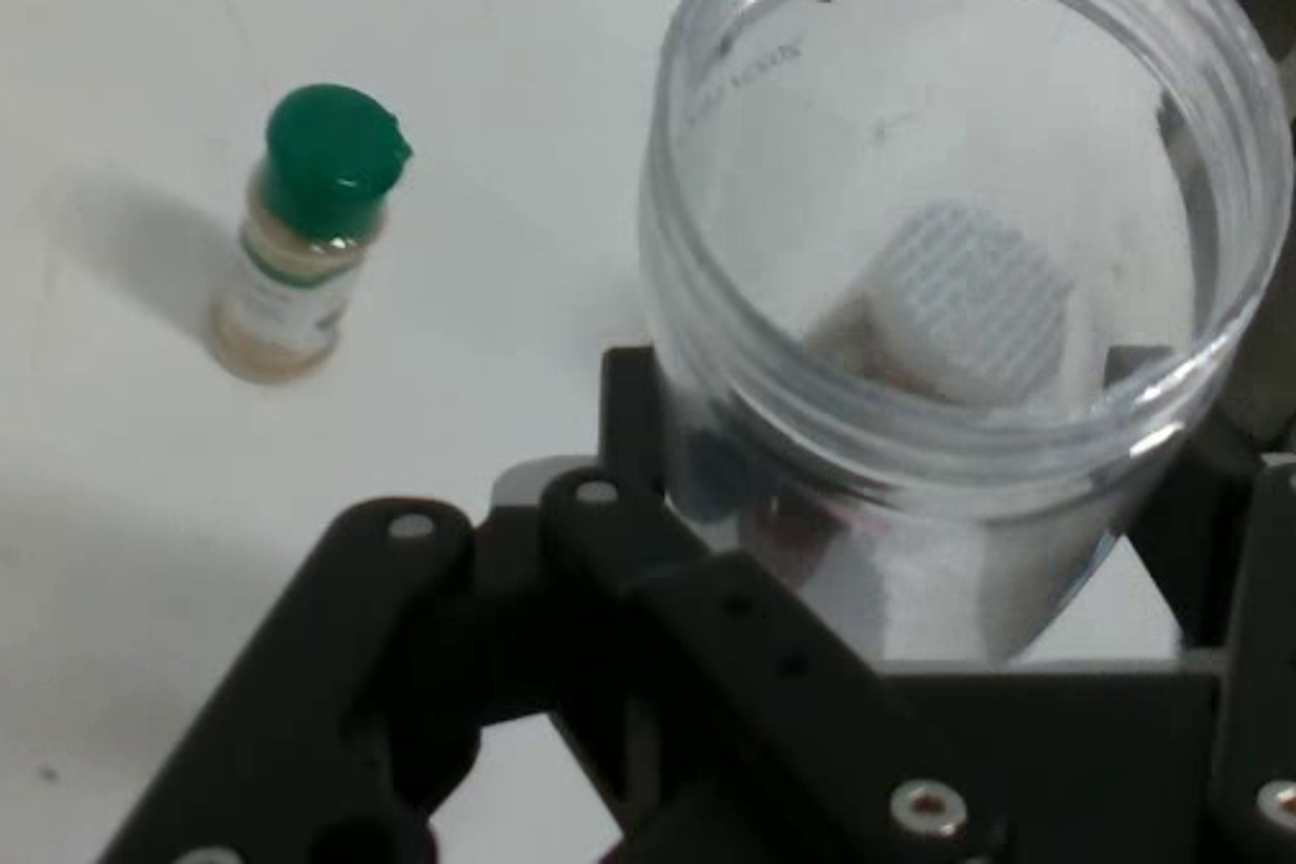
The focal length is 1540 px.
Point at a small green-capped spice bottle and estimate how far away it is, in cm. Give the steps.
Position in the image: (336, 149)
Opposite edges: (246, 212), (360, 257)
Span in the image = √((360 − 246)² + (257 − 212)²) = 123 px
Actual span ≈ 3.2 cm
Distance = focal length × actual span ÷ span in the image = 1540 × 3.2 ÷ 123 = 40.1 cm
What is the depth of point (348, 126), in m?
0.403
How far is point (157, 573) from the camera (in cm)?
42.6
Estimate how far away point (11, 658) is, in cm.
40.1
